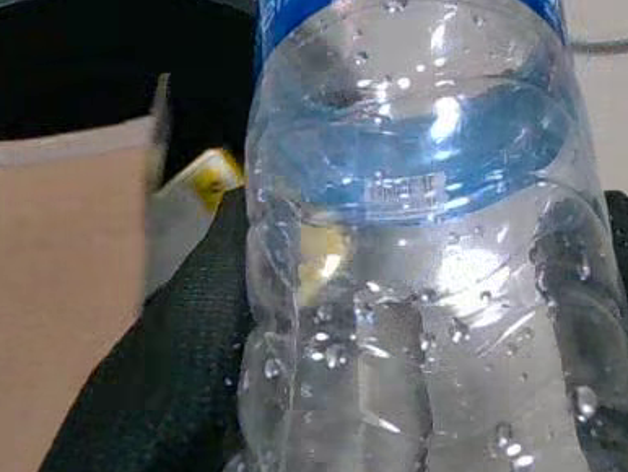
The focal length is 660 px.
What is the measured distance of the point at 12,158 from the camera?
26.3cm

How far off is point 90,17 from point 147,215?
0.430 ft

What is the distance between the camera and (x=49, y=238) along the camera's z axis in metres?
0.241

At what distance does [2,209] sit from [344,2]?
8.04 inches

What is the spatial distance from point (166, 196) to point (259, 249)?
0.266 metres

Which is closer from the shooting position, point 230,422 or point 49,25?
point 230,422

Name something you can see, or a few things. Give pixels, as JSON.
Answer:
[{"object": "clear plastic water bottle", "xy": [418, 109]}]

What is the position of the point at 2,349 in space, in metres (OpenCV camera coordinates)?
(-0.097, 0.035, 0.221)

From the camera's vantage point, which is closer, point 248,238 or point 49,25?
point 248,238

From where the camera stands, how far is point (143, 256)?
0.235 metres

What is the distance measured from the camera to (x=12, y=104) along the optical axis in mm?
343

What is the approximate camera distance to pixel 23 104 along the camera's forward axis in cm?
34.5

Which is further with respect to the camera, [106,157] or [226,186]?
[226,186]

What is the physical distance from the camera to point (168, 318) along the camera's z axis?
2.75 inches

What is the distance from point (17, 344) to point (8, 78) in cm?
16.8

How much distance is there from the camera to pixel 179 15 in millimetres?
310

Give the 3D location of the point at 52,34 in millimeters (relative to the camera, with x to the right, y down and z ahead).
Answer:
(-126, -98, 325)

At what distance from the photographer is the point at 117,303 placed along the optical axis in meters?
0.225
